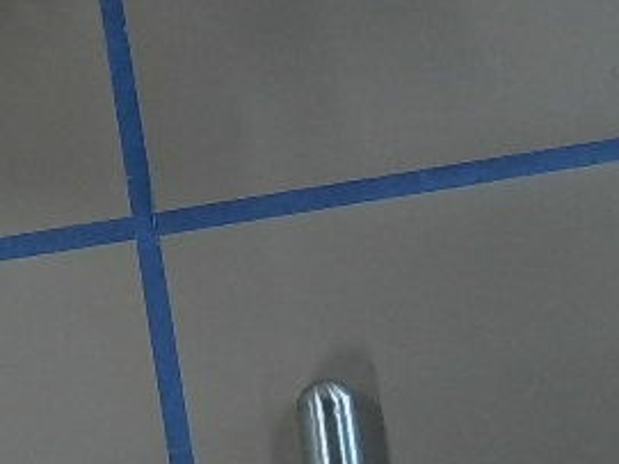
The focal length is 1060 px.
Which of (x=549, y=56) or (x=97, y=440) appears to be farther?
(x=549, y=56)

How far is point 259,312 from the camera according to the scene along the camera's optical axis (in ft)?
1.429

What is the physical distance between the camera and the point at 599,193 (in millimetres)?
449

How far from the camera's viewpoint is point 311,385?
1.416 ft

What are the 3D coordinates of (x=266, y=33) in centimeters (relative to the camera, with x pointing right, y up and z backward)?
(-1.8, 8.4, -44.9)

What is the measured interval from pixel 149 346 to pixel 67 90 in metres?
0.112

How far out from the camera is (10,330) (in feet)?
1.406

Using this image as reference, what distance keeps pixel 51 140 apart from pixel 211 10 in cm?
8.7

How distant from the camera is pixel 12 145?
1.435ft

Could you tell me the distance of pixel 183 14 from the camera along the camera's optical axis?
0.448m

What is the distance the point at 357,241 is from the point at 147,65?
0.376 feet

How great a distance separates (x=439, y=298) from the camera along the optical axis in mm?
441

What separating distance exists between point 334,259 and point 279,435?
7.5cm

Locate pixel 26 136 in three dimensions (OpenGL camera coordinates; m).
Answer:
(-0.118, 0.040, -0.438)

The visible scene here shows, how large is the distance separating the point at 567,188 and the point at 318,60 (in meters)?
0.117

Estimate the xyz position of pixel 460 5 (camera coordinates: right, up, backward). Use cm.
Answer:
(6.3, 9.6, -45.5)

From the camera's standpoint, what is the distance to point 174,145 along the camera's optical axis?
441 millimetres

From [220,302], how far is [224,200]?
0.140ft

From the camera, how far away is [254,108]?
445mm
